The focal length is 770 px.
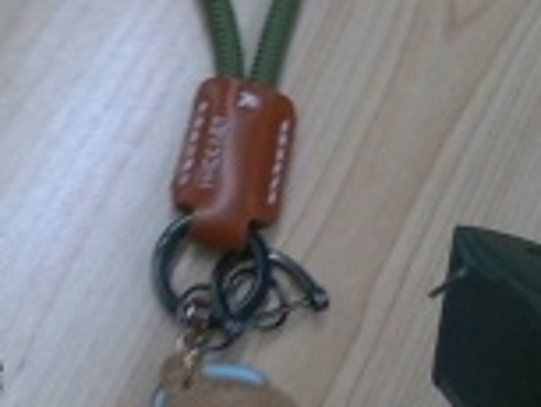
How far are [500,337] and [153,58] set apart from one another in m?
0.129

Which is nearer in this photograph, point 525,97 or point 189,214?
point 189,214

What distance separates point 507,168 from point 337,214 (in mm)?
46

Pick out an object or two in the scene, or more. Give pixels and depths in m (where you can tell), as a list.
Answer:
- dark metal rings (235,274)
- keychain (217,345): 0.172 m

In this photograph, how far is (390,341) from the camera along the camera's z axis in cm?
18.3

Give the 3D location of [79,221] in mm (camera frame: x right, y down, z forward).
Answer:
(-46, 4, 181)

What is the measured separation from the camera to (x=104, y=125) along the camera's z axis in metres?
0.191

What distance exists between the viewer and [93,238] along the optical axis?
0.180 m

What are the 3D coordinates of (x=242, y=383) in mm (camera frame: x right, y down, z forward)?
(-6, 40, 167)

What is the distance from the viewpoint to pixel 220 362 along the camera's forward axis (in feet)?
0.560

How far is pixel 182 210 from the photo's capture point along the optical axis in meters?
0.182

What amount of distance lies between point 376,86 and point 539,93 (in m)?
0.043

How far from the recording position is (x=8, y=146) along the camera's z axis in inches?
7.28

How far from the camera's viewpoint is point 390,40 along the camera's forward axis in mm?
212

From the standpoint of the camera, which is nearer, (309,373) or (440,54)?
(309,373)

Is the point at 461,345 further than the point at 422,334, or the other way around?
the point at 422,334

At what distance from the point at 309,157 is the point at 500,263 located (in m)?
0.101

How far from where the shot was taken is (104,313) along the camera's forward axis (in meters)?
0.174
